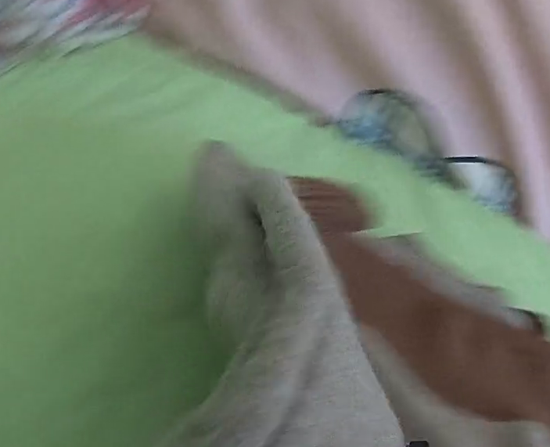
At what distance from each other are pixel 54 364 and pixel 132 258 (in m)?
0.08

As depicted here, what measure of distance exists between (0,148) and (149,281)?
0.16 m

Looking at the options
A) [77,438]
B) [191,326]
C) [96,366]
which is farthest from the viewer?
[191,326]

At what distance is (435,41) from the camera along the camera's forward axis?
416 millimetres

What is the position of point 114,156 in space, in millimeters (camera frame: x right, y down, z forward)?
(-111, -50, 320)

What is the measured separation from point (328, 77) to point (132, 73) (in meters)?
0.19

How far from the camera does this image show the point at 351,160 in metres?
0.44

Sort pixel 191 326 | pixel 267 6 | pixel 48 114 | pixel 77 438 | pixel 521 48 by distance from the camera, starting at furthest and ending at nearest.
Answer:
1. pixel 267 6
2. pixel 521 48
3. pixel 48 114
4. pixel 191 326
5. pixel 77 438

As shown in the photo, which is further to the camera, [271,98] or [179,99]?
[271,98]

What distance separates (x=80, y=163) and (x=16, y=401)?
0.581 ft

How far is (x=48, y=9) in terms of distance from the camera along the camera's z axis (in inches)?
15.98

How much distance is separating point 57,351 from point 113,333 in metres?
0.03

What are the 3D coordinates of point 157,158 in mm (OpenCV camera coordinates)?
(-84, -48, 335)

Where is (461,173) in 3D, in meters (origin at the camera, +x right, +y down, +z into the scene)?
(0.184, -0.055, 0.461)

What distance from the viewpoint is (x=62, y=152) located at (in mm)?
308

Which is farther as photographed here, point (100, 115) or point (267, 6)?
point (267, 6)

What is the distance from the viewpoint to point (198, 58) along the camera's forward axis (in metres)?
0.47

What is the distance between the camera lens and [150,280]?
0.825 ft

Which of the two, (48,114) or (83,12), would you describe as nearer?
(48,114)

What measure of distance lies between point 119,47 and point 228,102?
139 millimetres

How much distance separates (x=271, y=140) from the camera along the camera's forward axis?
40.7cm

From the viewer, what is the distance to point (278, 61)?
1.519 feet

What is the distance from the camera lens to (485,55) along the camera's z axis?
1.326ft
